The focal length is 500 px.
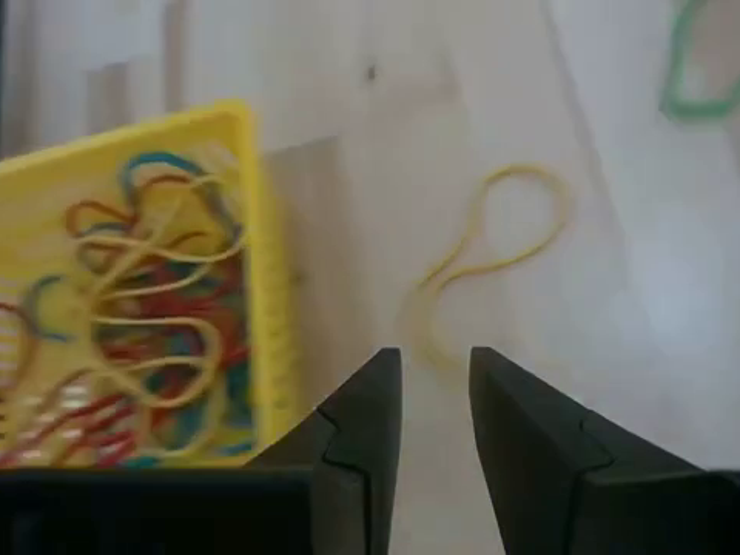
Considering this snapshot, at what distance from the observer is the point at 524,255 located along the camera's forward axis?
177 millimetres

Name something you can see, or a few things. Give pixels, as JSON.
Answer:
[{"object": "loose yellow band", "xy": [487, 245]}]

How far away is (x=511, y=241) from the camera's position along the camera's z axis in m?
0.180

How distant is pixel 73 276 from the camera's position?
0.722ft

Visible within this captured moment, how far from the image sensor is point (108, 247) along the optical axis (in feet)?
0.645

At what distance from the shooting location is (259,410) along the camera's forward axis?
12.5cm

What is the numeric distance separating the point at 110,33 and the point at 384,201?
0.180 metres

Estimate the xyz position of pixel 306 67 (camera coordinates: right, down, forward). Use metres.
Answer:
(-0.028, -0.093, 0.224)

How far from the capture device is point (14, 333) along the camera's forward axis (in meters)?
0.214

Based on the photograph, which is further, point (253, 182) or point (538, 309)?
point (538, 309)

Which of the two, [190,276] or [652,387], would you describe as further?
[190,276]

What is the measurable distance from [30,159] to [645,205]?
0.210 metres

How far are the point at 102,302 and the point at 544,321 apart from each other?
0.544ft

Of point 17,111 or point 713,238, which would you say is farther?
point 17,111

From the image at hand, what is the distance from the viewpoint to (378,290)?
18.7 centimetres

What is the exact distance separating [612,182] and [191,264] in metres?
0.157

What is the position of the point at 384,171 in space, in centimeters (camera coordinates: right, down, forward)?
(0.6, -4.2, 20.0)

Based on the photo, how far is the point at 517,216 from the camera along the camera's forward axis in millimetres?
181
